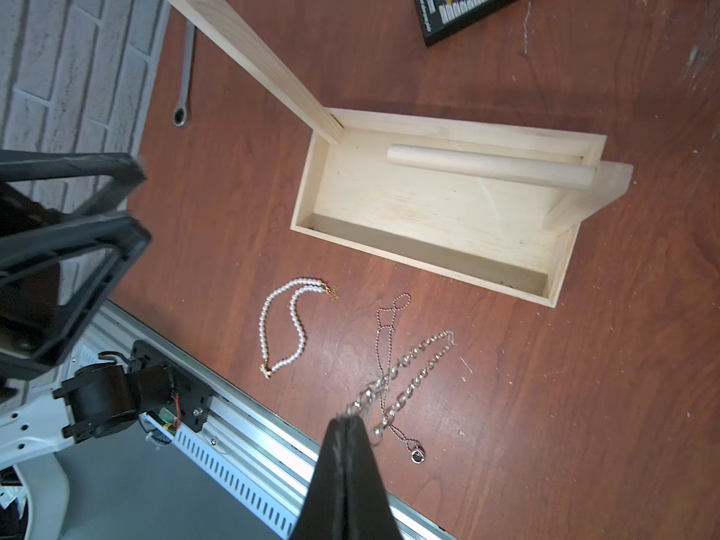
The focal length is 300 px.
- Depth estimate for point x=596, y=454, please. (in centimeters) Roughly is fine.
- 31 centimeters
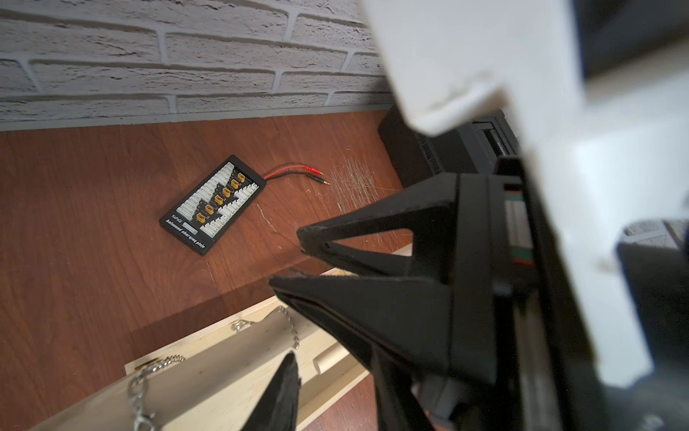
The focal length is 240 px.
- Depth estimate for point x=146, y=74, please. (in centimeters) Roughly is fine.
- 34 centimeters
